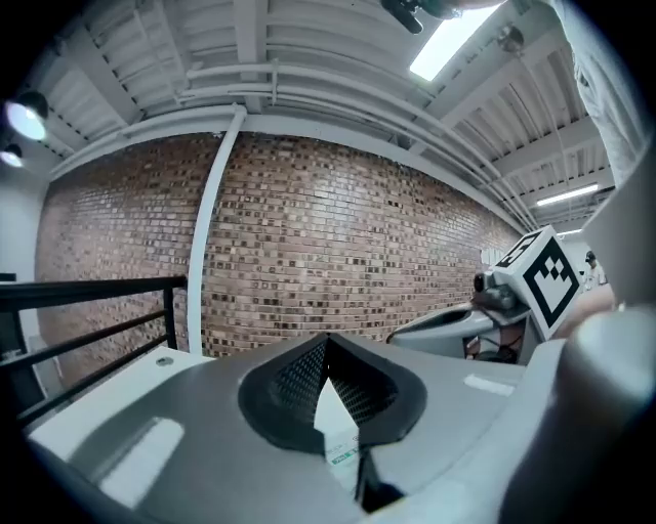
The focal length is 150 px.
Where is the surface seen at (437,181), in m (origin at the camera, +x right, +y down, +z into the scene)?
(1.399, -1.010, 1.646)

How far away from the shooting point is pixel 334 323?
1.202 meters

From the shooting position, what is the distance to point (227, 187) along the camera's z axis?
1.062 meters

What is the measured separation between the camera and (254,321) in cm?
105.6

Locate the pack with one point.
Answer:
(346,446)

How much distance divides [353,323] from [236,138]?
1.987 m

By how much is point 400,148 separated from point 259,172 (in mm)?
1593

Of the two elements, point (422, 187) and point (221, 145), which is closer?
point (221, 145)

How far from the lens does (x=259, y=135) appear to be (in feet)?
3.767

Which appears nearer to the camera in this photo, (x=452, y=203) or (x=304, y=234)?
(x=304, y=234)

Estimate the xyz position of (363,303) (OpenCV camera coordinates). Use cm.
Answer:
(29.1, 37.8, 127.4)

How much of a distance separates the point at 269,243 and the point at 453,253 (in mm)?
2050

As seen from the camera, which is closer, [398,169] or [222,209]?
[222,209]

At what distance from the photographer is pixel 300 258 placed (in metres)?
1.175

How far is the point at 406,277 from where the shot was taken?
1.401m

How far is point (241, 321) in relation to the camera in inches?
40.56

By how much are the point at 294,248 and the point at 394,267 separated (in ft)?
2.972

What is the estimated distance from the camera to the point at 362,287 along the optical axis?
1.282m
